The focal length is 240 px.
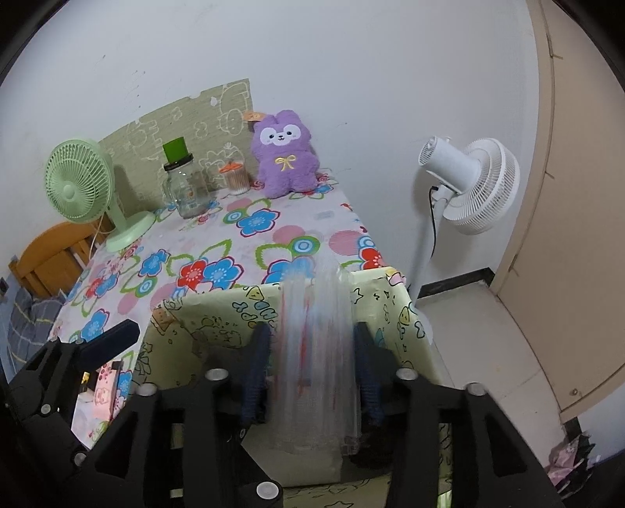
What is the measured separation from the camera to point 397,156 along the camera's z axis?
0.62m

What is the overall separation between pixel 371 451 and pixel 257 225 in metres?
0.39

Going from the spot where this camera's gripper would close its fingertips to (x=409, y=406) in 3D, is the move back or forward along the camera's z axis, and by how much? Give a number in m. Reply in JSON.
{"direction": "back", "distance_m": 0.068}

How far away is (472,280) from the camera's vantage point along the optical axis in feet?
3.63

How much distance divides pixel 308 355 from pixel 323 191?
0.44 metres

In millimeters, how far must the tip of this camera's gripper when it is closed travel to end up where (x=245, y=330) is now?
82

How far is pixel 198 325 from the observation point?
0.19m

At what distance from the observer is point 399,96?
50.0 centimetres

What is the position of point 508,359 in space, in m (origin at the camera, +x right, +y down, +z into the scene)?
(0.918, 0.423, 0.777)

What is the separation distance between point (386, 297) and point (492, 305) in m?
1.25

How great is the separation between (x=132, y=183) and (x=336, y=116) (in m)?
0.61

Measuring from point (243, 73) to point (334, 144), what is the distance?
30.8 cm

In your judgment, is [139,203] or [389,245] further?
[389,245]

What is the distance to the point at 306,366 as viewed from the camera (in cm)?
11.0

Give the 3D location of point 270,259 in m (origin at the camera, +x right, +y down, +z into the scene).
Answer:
(-0.058, -0.012, 0.349)

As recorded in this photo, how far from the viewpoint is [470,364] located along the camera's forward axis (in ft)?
2.71

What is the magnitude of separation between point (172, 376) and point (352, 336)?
149 millimetres

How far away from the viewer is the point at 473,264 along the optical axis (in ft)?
3.31

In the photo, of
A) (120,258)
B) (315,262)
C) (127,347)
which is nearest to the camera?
(127,347)

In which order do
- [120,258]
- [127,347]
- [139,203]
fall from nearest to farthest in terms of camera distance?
1. [127,347]
2. [120,258]
3. [139,203]

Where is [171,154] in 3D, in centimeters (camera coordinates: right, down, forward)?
(-29.7, -24.2, 41.1)

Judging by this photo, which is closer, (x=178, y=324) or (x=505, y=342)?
(x=178, y=324)

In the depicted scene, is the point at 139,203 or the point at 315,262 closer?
the point at 315,262

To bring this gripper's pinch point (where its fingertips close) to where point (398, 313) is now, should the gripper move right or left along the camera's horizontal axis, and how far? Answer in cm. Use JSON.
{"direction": "right", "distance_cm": 5.7}

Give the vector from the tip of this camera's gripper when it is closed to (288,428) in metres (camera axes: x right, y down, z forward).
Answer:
(-0.011, 0.037, -0.037)

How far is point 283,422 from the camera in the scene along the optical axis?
3.74 inches

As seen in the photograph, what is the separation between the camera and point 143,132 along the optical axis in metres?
0.45
